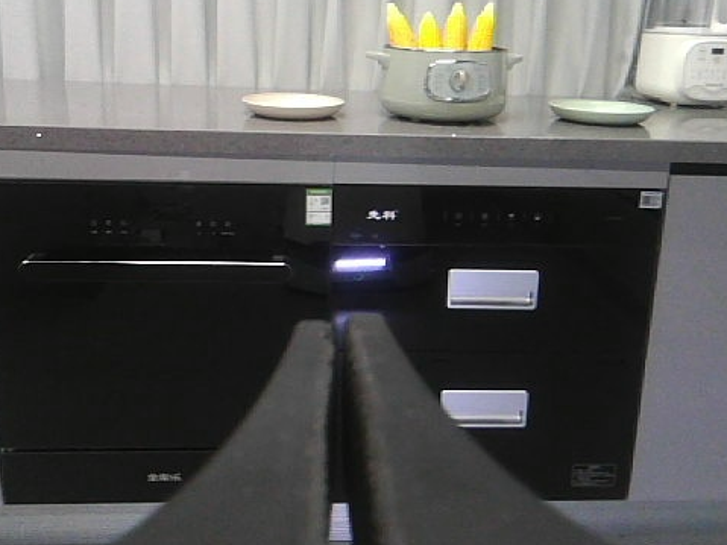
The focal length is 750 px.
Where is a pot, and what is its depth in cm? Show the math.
Position in the image: (450, 85)
Edges: (382, 83), (505, 84)
Apparent size = √((505 − 382)² + (84 − 83)²) = 123 px
Real size ≈ 22.6 cm
Distance = focal length × real size / apparent size = 750 × 22.6 / 123 = 137.8 cm
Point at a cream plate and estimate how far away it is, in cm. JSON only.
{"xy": [582, 111], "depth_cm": 141.8}
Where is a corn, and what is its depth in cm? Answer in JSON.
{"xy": [399, 28], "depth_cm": 143.9}
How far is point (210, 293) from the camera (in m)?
1.301
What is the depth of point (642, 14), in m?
1.843
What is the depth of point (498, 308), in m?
1.358
